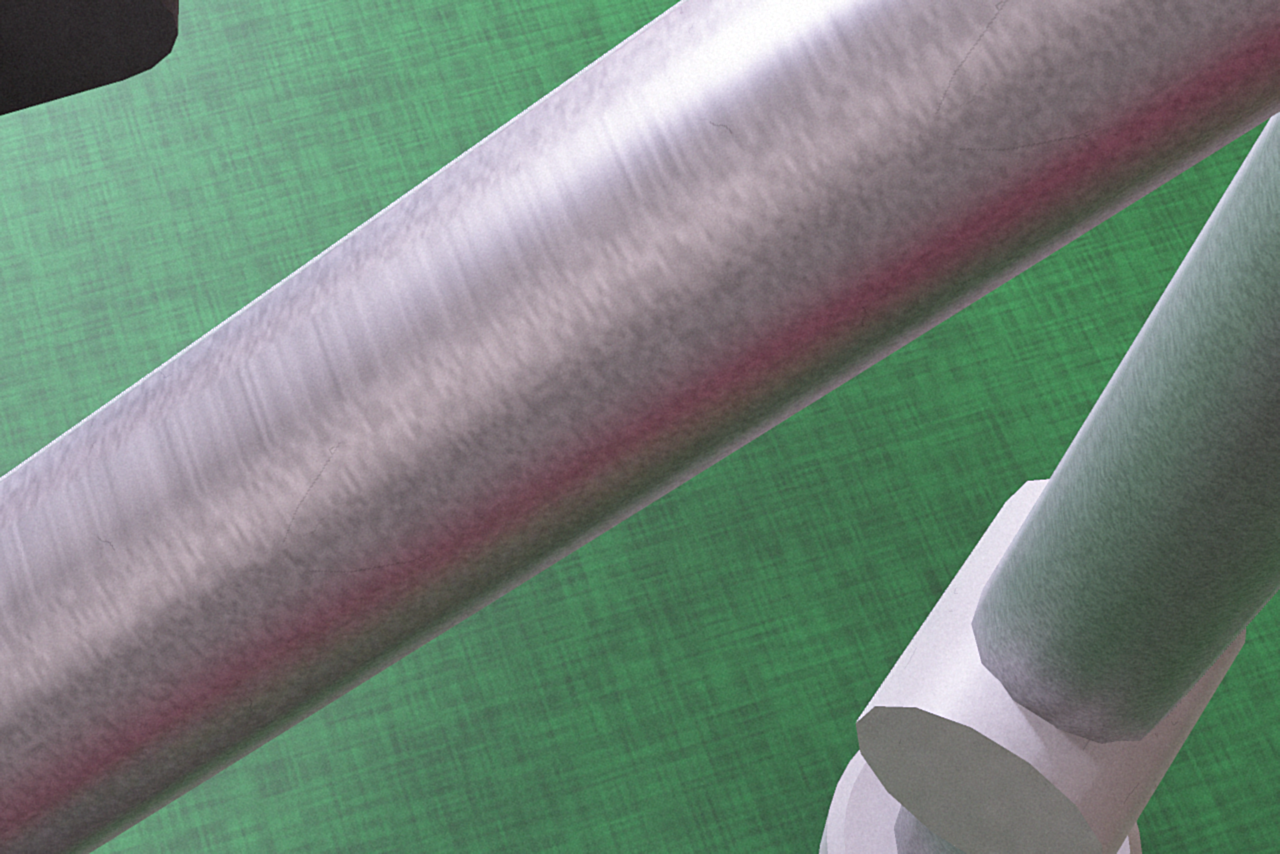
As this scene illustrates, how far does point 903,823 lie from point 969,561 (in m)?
0.095

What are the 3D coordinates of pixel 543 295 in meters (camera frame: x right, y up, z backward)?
(-0.011, 0.015, -0.286)

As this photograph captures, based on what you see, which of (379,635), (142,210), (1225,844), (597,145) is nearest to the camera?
(597,145)

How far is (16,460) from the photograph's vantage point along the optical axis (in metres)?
0.746

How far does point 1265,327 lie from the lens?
1.301ft

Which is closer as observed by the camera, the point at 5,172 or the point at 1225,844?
the point at 1225,844

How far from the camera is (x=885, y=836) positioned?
2.166ft

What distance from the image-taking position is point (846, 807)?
0.664 metres

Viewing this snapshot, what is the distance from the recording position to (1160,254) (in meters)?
0.795

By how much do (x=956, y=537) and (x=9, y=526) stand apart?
45.9cm

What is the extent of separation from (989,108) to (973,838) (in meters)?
0.335

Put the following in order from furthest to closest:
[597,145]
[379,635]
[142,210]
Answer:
[142,210], [379,635], [597,145]

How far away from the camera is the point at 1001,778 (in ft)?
1.791

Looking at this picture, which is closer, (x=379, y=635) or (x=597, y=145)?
(x=597, y=145)

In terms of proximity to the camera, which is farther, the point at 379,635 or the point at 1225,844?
the point at 1225,844

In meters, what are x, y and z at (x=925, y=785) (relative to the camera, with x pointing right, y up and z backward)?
(0.063, -0.080, -0.571)

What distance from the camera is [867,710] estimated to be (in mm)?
563

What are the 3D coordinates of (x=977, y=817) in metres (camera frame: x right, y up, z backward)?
(0.074, -0.086, -0.568)

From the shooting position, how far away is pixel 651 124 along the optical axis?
28.3 cm

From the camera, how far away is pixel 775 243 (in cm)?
27.9

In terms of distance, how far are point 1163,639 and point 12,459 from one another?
1.253 feet

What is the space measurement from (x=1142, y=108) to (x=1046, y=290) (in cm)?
52.2

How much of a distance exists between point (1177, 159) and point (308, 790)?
0.462 m
